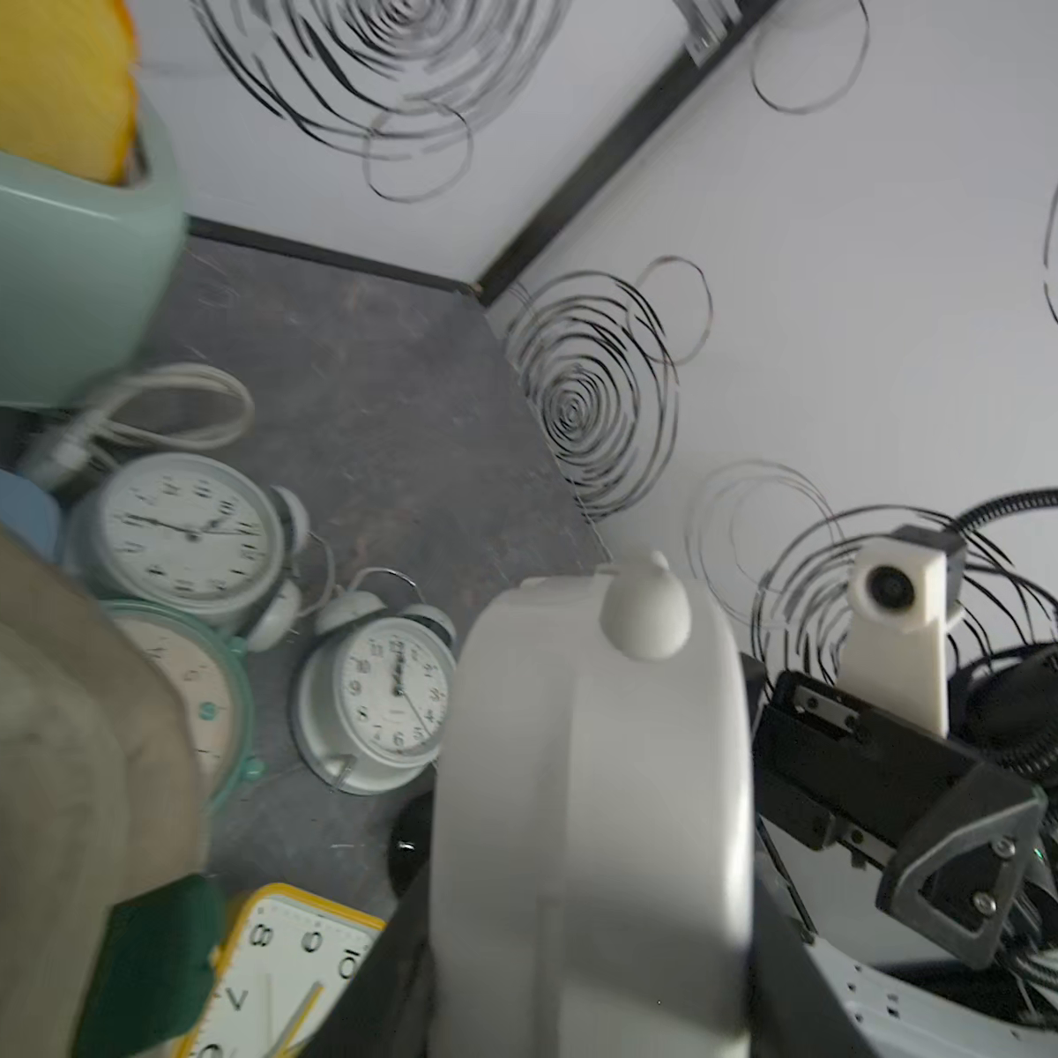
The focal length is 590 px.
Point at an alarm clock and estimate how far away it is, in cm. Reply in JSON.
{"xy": [184, 538], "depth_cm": 36.7}
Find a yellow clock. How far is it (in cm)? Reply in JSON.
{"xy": [296, 945], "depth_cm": 33.4}
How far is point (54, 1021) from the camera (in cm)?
16.2
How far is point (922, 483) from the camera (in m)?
0.635
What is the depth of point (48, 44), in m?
0.254
